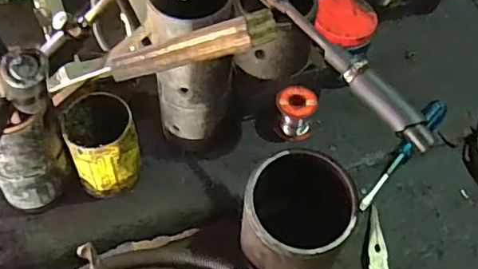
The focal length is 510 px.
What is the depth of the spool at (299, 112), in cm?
69.4
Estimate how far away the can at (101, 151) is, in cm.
60.2
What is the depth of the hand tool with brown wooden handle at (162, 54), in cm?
37.7
